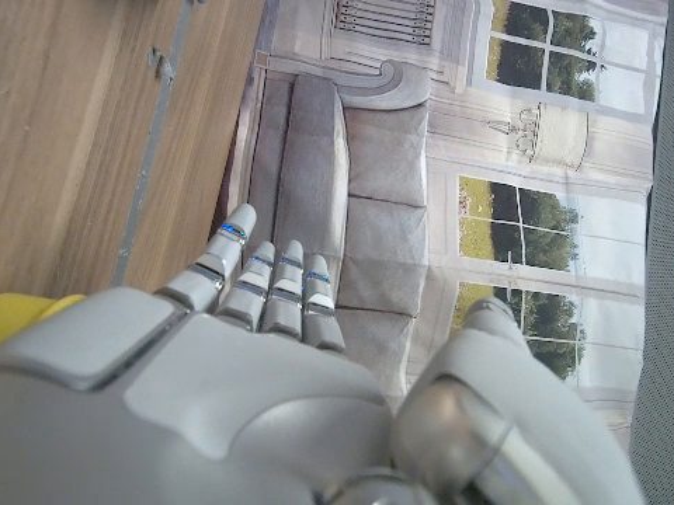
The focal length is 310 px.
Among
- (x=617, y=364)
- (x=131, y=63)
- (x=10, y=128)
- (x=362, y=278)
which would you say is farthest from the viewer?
(x=617, y=364)

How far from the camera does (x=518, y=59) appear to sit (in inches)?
24.43

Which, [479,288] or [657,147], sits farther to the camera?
[657,147]

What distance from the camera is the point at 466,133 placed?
605 millimetres

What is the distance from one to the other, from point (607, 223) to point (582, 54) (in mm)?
319

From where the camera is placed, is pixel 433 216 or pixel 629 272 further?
pixel 629 272

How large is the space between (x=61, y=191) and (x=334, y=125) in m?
0.450

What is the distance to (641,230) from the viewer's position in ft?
2.026

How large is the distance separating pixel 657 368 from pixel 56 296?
5.312 ft

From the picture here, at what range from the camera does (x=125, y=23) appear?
20.8cm

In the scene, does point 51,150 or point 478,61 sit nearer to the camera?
point 51,150

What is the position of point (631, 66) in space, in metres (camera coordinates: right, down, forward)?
(0.605, -0.352, 0.651)

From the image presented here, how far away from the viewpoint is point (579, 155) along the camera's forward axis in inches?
24.88

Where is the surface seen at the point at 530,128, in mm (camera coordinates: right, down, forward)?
(381, -226, 622)

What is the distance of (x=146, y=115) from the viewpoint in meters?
0.254

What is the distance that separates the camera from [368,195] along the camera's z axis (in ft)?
1.786

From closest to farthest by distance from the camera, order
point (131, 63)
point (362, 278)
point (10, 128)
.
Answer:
1. point (10, 128)
2. point (131, 63)
3. point (362, 278)

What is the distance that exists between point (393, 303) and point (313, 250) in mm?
165

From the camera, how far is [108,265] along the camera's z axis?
243mm

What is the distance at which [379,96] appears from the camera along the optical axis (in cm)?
58.2

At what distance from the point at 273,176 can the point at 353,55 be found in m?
0.260

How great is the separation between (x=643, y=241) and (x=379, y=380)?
0.583 meters

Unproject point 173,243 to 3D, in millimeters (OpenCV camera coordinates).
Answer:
(-189, -9, 362)
